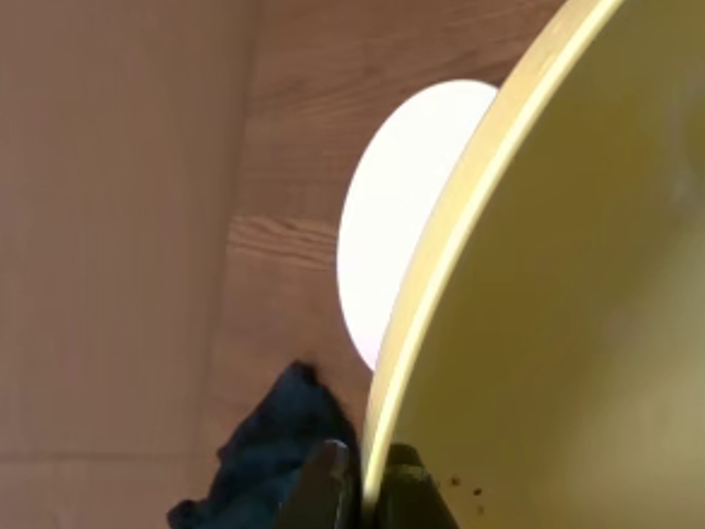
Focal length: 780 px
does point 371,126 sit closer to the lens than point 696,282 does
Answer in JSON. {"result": false}
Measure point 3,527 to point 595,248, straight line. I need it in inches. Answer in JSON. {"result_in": 26.9}
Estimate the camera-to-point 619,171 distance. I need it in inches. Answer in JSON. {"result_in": 4.2}
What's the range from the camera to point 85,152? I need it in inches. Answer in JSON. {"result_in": 26.2}
